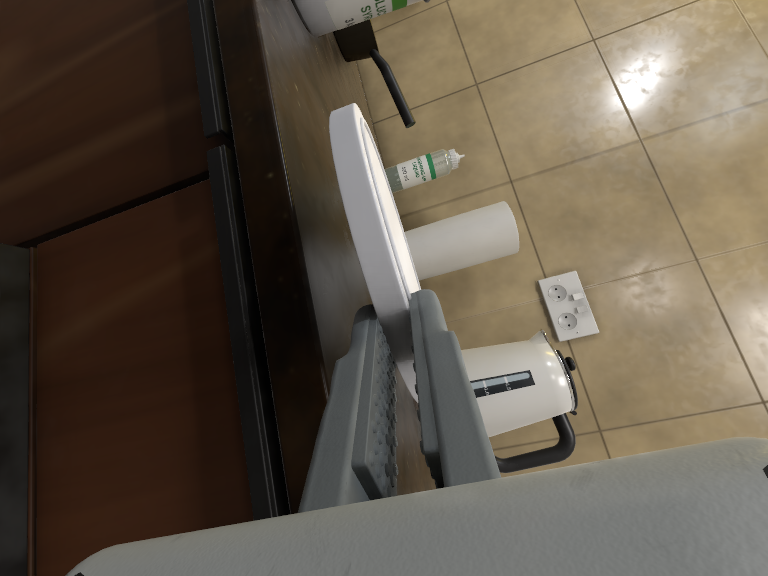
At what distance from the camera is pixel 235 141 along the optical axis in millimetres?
185

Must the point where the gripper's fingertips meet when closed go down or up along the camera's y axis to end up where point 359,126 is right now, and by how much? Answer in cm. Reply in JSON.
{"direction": "up", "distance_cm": 7.5}

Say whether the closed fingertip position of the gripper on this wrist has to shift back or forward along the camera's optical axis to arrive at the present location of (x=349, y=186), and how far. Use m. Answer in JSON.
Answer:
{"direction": "back", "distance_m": 0.032}

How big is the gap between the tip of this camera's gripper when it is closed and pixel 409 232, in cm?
52.7

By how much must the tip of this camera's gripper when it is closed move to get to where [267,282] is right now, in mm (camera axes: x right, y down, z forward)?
(-69, -9, 19)

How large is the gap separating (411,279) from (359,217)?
84mm

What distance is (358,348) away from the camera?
101mm

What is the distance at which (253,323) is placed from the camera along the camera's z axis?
168 millimetres

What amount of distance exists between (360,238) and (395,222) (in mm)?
92

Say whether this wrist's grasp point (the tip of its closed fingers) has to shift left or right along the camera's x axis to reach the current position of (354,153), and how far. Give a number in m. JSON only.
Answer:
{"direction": "left", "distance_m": 0.019}

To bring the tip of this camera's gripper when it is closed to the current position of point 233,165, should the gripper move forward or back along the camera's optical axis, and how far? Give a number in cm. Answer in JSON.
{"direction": "forward", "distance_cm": 4.5}

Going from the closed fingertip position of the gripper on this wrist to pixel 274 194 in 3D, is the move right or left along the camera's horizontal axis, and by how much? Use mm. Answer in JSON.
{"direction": "left", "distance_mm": 68}

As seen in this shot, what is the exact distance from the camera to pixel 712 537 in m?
0.03

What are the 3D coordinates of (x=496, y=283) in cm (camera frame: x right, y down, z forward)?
(27.2, -1.1, 76.2)

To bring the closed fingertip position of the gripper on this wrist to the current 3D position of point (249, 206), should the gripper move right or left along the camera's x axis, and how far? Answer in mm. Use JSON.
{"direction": "left", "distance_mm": 82}

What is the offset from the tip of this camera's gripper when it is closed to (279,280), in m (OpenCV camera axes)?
(-0.062, -0.010, 0.018)

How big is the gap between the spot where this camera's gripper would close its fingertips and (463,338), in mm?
650

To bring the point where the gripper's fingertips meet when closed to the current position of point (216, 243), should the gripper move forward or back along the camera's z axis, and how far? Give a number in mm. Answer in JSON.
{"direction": "forward", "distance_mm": 61}

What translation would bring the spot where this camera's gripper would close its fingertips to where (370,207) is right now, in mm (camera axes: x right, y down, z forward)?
(-12, -34, -35)

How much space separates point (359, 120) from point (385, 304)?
8.9cm
